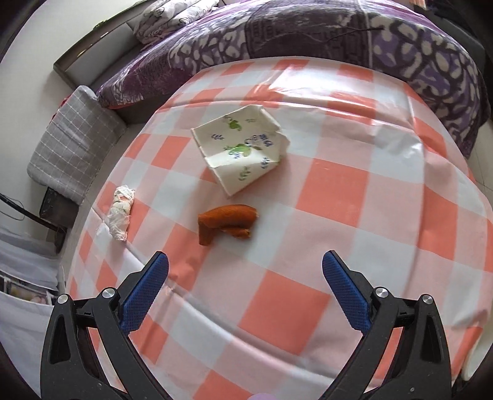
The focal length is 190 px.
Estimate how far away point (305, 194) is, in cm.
16.1
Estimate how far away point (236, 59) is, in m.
0.36
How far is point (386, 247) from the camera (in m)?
0.12
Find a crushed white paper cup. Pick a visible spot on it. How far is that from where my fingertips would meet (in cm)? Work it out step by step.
Where the fingertips would meet: at (248, 253), depth: about 12.9 cm
Crushed white paper cup: at (243, 143), depth: about 18.0 cm
Forward = object depth - fingertip depth = 18.0 - 12.9 = 5.1 cm
Right of the fingertips: about -0.4 cm
Down from the fingertips: about -9.2 cm
Straight-line distance = sqrt(forward^2 + right^2 + down^2) = sqrt(5.1^2 + (-0.4)^2 + (-9.2)^2) = 10.5 cm
